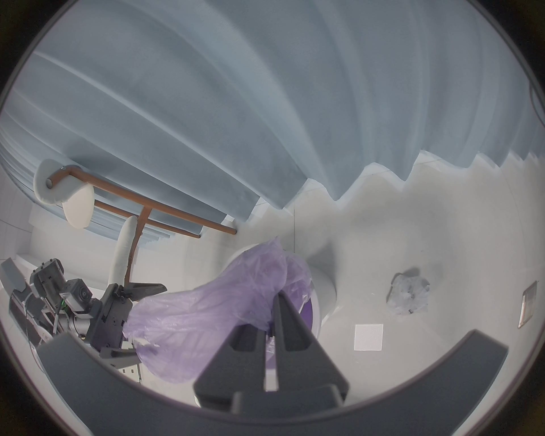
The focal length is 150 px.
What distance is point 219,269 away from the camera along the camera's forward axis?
26.45 inches

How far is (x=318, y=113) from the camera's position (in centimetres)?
20.7

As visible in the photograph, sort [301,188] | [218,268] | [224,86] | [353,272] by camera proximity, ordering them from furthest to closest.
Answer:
[218,268] → [301,188] → [353,272] → [224,86]

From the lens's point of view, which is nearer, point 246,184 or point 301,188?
point 246,184

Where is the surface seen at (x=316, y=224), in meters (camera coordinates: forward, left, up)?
(0.463, -0.147, -0.017)

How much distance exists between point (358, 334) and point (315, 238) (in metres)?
0.305

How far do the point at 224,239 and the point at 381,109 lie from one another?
0.748 meters

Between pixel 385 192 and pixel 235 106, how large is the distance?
1.471ft

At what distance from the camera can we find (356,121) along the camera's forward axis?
25.3cm

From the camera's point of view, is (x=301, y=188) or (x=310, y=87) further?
(x=301, y=188)

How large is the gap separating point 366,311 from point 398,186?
354 mm

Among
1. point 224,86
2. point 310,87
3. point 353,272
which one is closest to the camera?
point 310,87

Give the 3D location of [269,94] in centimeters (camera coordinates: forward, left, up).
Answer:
(17.6, 0.3, 18.5)

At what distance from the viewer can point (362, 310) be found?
0.303m

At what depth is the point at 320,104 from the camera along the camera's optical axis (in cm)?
19.8

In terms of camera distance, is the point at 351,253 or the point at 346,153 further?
the point at 351,253

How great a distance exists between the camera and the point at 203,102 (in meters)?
0.217

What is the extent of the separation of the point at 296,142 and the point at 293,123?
7.4cm

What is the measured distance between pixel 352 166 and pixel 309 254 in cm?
28.7

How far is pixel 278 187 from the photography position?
1.459 feet

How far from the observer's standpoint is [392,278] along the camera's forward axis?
28.8 centimetres

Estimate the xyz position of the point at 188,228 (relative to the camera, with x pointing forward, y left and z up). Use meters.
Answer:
(0.771, 0.473, -0.055)

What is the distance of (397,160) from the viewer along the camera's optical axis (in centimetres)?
28.1
